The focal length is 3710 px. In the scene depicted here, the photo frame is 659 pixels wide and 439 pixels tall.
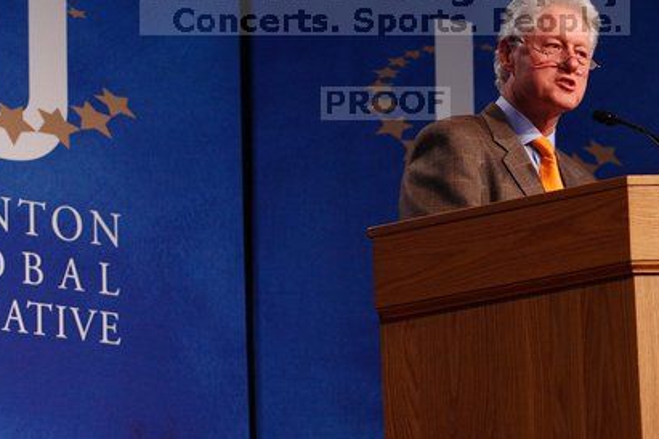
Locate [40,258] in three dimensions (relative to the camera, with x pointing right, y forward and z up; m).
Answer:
(-0.68, 8.75, -0.09)

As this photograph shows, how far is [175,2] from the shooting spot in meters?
9.39

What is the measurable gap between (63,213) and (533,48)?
77.4 inches

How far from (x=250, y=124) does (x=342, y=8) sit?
449 mm

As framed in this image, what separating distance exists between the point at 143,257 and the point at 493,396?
3729 millimetres

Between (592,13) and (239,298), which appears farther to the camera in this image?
(239,298)

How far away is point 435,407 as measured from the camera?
556 cm

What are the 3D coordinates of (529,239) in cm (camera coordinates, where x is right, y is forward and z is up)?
(29, 539, -3)

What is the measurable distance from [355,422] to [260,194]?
0.64m

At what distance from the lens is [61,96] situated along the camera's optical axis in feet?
29.6

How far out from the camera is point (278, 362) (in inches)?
364

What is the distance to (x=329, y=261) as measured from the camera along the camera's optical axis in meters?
9.44

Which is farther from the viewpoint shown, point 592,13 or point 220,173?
point 220,173

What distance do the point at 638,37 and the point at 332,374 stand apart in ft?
4.75

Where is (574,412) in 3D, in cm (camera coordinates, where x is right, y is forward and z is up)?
(34, 521, -27)

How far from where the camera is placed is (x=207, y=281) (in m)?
9.19

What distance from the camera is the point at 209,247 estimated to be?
9.23 meters

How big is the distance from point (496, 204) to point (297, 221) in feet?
13.0

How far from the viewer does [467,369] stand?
5.50m

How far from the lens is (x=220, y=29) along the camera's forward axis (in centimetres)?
953

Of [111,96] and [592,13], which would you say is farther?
[111,96]
